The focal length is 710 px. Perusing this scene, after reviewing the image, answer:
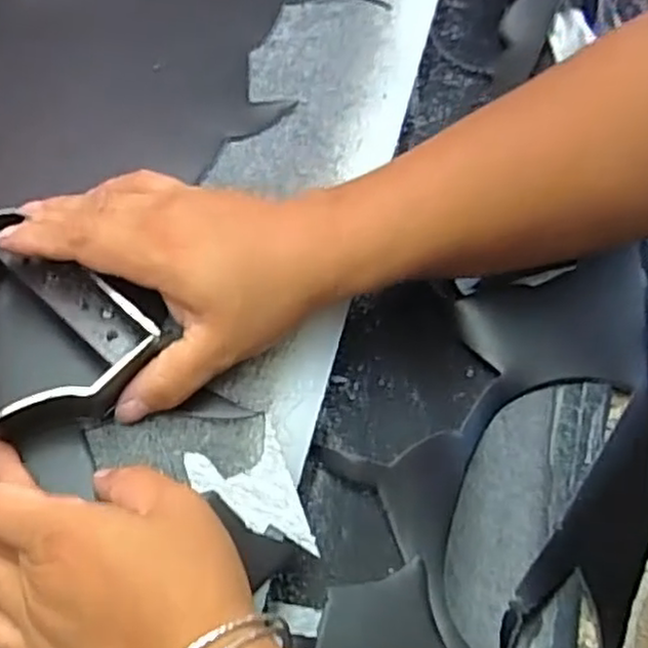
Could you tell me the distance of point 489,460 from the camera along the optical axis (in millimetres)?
390

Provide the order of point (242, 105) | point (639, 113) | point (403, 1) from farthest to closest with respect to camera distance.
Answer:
point (403, 1) > point (242, 105) > point (639, 113)

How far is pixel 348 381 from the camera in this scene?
40.8 cm

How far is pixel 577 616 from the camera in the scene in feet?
1.113

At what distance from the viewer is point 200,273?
32.6 centimetres

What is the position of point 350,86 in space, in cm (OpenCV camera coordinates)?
(1.0, -13.5, 47.2)

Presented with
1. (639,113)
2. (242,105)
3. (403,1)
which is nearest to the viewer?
(639,113)

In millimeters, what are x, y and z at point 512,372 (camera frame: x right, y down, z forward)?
(98, 31, 412)

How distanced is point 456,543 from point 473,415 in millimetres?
70

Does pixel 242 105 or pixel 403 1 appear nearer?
pixel 242 105

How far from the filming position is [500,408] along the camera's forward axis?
40.4cm

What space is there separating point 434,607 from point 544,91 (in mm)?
251

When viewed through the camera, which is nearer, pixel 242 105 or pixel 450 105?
pixel 242 105

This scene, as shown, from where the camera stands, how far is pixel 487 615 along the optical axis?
34.5 centimetres

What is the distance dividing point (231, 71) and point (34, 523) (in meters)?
0.318

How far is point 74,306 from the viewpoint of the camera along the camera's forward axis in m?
0.343

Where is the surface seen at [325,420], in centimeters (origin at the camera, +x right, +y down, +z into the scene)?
(0.0, 5.5, 39.3)

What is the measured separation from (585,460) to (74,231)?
0.905 feet

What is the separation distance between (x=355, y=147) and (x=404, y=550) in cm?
23.1

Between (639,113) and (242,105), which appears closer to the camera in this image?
(639,113)

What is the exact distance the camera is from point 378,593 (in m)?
0.343

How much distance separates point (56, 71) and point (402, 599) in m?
0.370

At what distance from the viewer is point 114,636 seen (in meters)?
0.238
